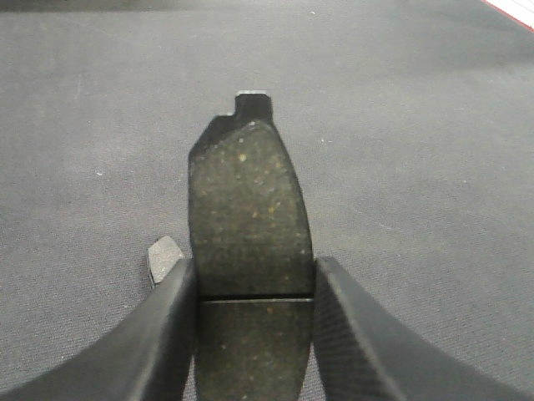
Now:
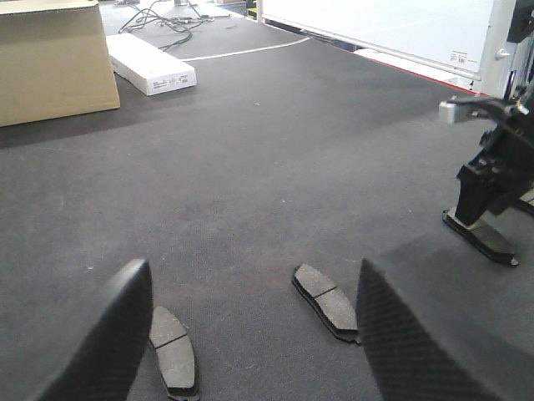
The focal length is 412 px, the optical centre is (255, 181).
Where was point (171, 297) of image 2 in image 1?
[181, 227]
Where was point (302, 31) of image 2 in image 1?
out of view
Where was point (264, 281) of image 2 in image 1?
hidden
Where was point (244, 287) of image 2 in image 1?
hidden
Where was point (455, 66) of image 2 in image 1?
out of view
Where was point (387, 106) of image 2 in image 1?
[462, 46]
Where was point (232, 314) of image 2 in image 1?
hidden
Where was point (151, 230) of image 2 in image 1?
[171, 143]
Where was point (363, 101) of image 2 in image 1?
[436, 34]
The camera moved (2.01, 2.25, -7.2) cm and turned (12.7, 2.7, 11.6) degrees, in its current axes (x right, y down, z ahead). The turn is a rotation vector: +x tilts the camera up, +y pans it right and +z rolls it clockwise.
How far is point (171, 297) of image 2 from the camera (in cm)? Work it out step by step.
Same point in image 1: (181, 227)
Lens distortion: small
Without the rotation = (181, 227) rotated by (-12.7, -2.7, -11.6) degrees = (177, 341)
Shift in y = 341 − 297 = 44 px
Pixels from centre = 341 − 181 = 160 px
Depth = (focal length × move down − pixels from centre × move ahead) / shift = (412 × 2.25 − 160 × (-7.2)) / 44 = (927 − (-1152)) / 44 = 2079 / 44 = 47.2 cm
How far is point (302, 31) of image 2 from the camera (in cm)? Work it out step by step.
Same point in image 1: out of view, so can't triangulate
Depth ≈ 164.8 cm
